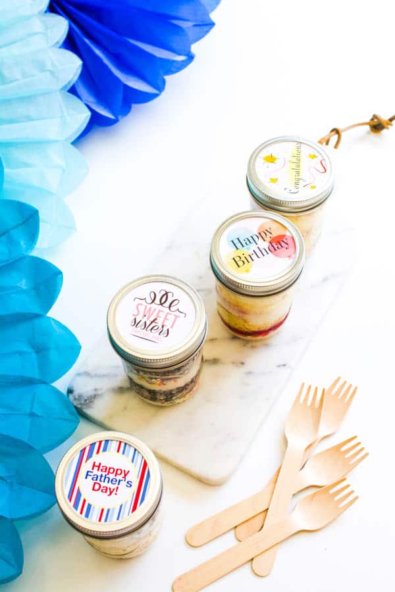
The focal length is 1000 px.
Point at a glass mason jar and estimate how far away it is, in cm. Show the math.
Location: (158, 337)
Endpoints: (149, 275), (169, 404)
Span in pixels = √((169 − 149)² + (404 − 275)²) = 131 px
Actual span ≈ 10.0 cm
Distance from the camera = focal length × actual span ÷ span in pixels = 1000 × 10.0 ÷ 131 = 76.3 cm
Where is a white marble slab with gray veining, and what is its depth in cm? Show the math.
Location: (226, 358)
Endpoints: (143, 439), (347, 222)
Span in pixels = √((347 − 143)² + (439 − 222)²) = 298 px
Actual span ≈ 24.3 cm
Distance from the camera = focal length × actual span ÷ span in pixels = 1000 × 24.3 ÷ 298 = 81.5 cm
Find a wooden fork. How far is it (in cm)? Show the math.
Location: (291, 461)
Endpoints: (260, 574), (310, 385)
Span in pixels = √((310 − 260)² + (574 − 385)²) = 196 px
Actual span ≈ 15.2 cm
Distance from the camera = focal length × actual span ÷ span in pixels = 1000 × 15.2 ÷ 196 = 77.6 cm
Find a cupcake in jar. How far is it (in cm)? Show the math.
Location: (256, 271)
Endpoints: (251, 339), (261, 211)
Span in pixels = √((261 − 251)² + (339 − 211)²) = 128 px
Actual span ≈ 10.2 cm
Distance from the camera = focal length × actual span ÷ span in pixels = 1000 × 10.2 ÷ 128 = 79.7 cm
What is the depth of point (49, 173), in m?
0.849
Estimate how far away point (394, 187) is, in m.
0.941
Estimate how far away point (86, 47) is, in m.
0.920
